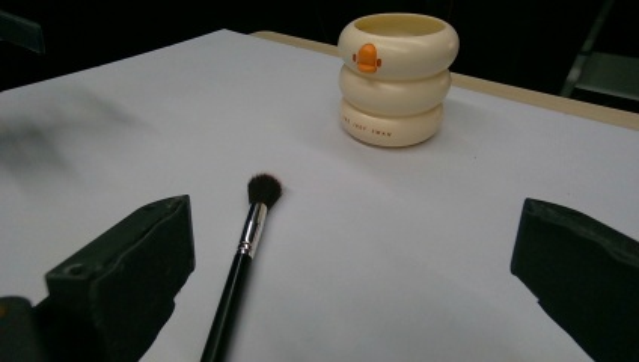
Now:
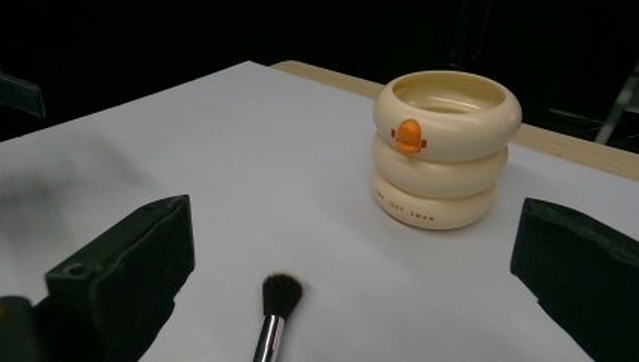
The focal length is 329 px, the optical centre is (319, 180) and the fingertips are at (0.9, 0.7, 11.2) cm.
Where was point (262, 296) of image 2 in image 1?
[248, 192]
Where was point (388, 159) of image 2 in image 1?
[351, 84]
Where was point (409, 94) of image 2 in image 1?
[368, 29]
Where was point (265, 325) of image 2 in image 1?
[251, 210]
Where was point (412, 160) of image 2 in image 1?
[371, 82]
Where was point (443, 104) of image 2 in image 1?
[395, 35]
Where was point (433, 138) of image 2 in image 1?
[386, 57]
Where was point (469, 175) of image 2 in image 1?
[419, 93]
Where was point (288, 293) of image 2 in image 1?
[270, 189]
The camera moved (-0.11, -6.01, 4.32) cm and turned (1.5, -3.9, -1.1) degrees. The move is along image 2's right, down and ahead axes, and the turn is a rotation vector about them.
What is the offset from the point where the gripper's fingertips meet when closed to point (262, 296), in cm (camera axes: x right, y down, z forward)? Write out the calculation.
Same point in image 1: (248, 192)
Lens distortion: small
Corrected for the turn = (248, 192) rotated by (-1.5, 3.9, 1.1) degrees = (271, 199)
Parallax in y = 199 - 296 = -97 px
Pixels from centre = 199 - 180 = 19 px
Depth = (focal length * move down - pixels from centre * move ahead) / parallax = (329 * (-6.01) - 19 * 4.32) / (-97) = (-1977.29 - 82.08) / (-97) = -2059.37 / (-97) = 21.2 cm
Right of the camera = (x - centre x) * depth / focal length = (262 - 319) * 21.2 / 329 = -3.7 cm
Down from the camera = (y - centre y) * depth / focal length = (296 - 180) * 21.2 / 329 = 7.5 cm
Offset = (right, down, depth) - fingertips = (-3.7, 7.5, 21.2) - (0.9, 0.7, 11.2) = (-4.6, 6.8, 10.0) cm
Between the fingers? no
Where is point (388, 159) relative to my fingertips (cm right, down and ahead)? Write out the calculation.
Same point in image 1: (351, 84)
Lens distortion: small
Corrected for the turn = (351, 84) rotated by (-1.5, 3.9, 1.1) degrees = (375, 93)
Parallax in y = 93 - 159 = -66 px
Pixels from centre = 93 - 180 = -87 px
Depth = (focal length * move down - pixels from centre * move ahead) / parallax = (329 * (-6.01) - (-87) * 4.32) / (-66) = (-1977.29 - (-375.84)) / (-66) = -1601.45 / (-66) = 24.3 cm
Right of the camera = (x - centre x) * depth / focal length = (388 - 319) * 24.3 / 329 = 5.1 cm
Down from the camera = (y - centre y) * depth / focal length = (159 - 180) * 24.3 / 329 = -1.6 cm
Offset = (right, down, depth) - fingertips = (5.1, -1.6, 24.3) - (0.9, 0.7, 11.2) = (4.2, -2.3, 13.1) cm
Between the fingers? no
